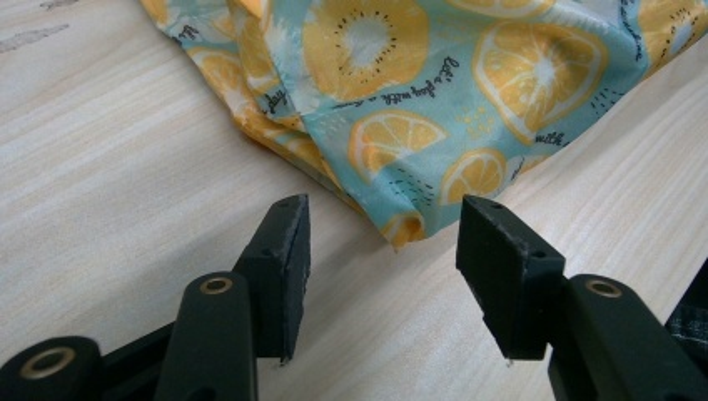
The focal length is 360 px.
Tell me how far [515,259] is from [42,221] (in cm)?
14.5

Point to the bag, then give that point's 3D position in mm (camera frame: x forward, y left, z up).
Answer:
(399,126), at (125, -16, 26)

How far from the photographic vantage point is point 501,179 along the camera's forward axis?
13.7cm

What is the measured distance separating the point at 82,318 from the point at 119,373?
0.071 meters

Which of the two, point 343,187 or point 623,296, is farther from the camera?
point 343,187

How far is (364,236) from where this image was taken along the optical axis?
146 millimetres

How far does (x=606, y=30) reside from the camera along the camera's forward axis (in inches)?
4.85

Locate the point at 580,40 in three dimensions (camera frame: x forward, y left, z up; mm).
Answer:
(126, -79, 56)

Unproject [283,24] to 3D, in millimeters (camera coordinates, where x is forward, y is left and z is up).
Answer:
(128, 25, 63)

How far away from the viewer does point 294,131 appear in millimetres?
134

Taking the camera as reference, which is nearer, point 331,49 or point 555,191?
point 331,49

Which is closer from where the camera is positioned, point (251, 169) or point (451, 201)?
point (451, 201)

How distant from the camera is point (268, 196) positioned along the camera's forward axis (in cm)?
14.1

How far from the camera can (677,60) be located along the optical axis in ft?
0.731

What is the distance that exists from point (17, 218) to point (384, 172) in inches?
4.81

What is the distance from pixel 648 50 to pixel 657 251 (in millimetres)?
101

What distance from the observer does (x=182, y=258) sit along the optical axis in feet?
0.417

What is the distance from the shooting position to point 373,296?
0.139 m
